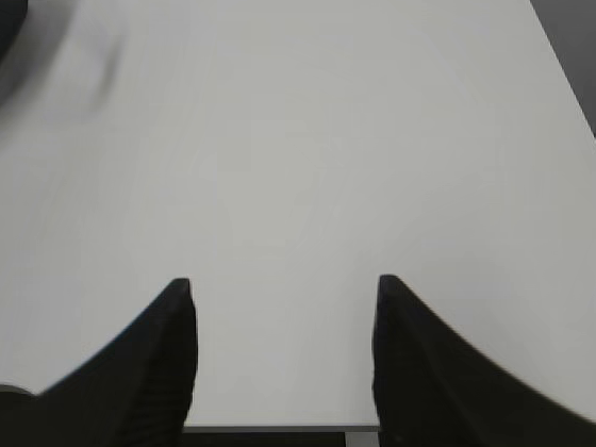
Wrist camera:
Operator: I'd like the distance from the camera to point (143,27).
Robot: 487 mm
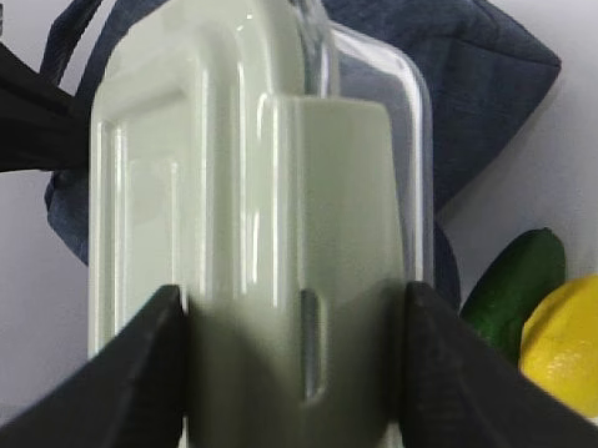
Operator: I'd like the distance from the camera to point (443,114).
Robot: 293 mm
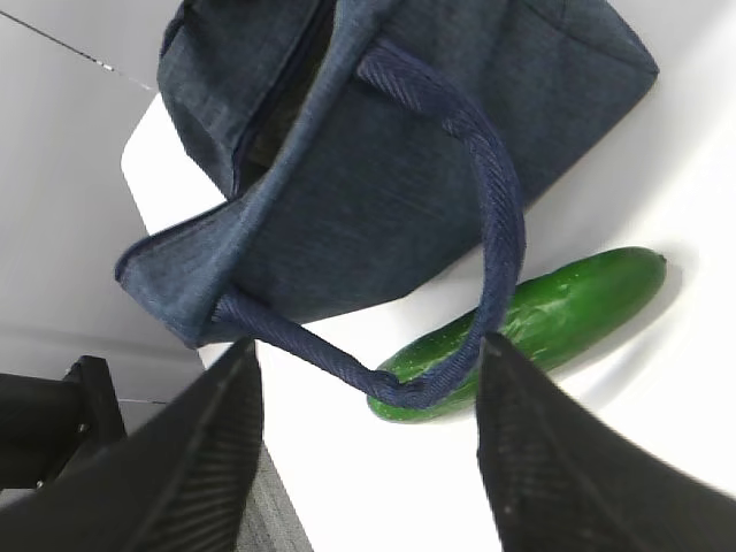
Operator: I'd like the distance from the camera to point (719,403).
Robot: 248 mm
